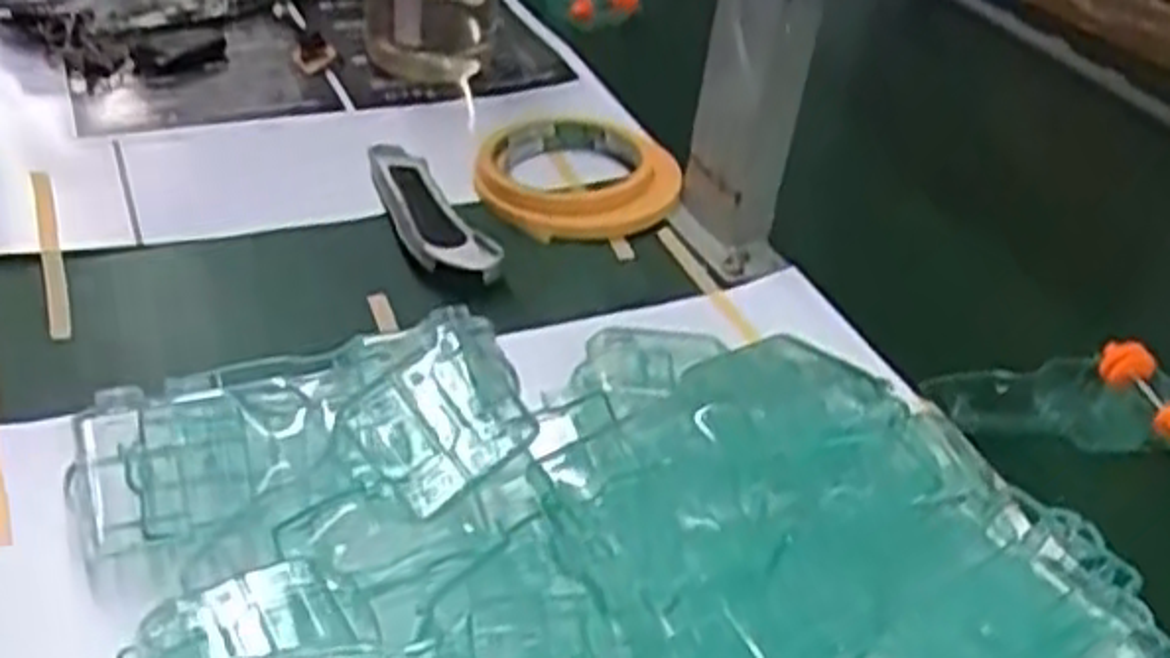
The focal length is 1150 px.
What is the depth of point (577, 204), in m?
0.615
